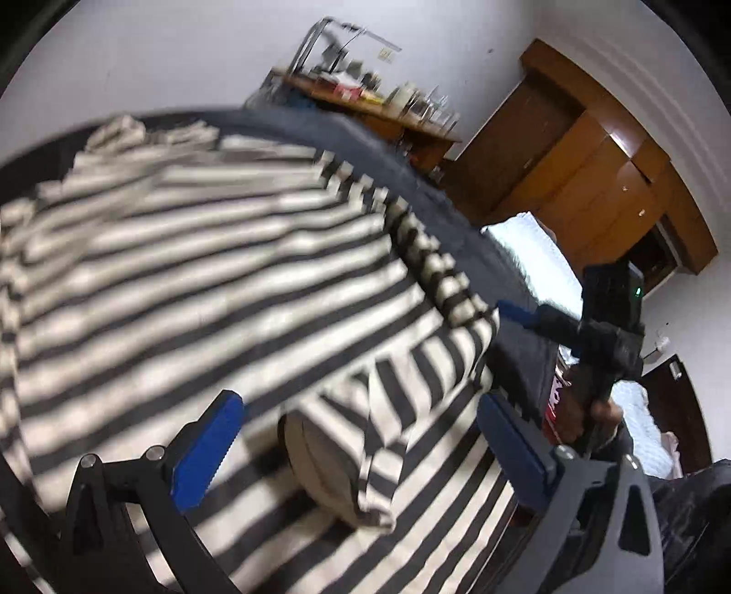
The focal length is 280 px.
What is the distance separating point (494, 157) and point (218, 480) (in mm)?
4381

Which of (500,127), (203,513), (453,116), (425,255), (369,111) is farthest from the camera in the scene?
(500,127)

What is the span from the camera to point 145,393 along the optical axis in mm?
129

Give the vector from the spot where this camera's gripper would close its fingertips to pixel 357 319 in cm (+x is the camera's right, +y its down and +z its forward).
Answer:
(-0.2, -2.9, 11.1)

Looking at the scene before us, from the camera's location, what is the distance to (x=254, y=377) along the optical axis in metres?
0.17

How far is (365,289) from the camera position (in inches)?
10.39

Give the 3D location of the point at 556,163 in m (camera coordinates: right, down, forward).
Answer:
(2.432, -1.849, 2.502)

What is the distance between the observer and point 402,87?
1.79 meters

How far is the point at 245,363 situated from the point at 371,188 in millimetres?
272

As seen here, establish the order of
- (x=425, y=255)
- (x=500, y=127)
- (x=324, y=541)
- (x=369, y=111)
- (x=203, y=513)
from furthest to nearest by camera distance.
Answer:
1. (x=500, y=127)
2. (x=369, y=111)
3. (x=425, y=255)
4. (x=324, y=541)
5. (x=203, y=513)

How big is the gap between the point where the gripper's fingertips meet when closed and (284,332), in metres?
0.09

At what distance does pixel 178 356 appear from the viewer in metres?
0.15

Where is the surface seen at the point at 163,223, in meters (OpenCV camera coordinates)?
(-0.166, -0.075, 0.188)

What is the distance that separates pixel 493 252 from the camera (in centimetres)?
48.0

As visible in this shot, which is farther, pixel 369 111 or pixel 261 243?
pixel 369 111

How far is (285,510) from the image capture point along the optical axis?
0.439 ft

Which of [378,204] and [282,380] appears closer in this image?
[282,380]

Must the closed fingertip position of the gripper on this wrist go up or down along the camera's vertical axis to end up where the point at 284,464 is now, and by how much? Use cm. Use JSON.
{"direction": "down", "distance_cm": 5.8}

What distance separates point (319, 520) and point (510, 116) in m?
4.54

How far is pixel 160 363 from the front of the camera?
144 millimetres

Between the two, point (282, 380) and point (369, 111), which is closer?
point (282, 380)

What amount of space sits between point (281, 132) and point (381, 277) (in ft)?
1.02

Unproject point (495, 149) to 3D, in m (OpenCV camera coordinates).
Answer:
(1.947, -2.346, 3.206)

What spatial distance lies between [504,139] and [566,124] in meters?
1.00

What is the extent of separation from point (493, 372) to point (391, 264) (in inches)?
6.63

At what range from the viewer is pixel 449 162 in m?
3.65

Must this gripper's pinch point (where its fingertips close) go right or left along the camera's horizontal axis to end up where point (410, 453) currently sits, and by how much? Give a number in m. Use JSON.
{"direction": "right", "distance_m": 0.039}
